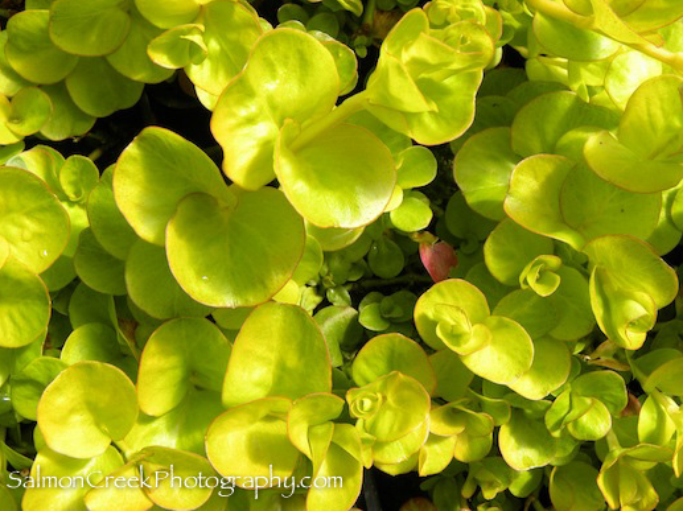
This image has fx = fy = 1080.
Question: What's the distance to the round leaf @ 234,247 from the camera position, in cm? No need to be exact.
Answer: 18 centimeters

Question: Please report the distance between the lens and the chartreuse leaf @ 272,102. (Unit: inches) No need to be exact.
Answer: 7 inches

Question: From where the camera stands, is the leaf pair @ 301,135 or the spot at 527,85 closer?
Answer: the leaf pair @ 301,135

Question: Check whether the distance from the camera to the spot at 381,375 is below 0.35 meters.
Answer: yes

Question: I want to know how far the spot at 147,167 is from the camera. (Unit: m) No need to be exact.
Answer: 0.17 meters

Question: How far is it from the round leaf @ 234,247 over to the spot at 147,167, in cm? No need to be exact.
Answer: 2 centimeters

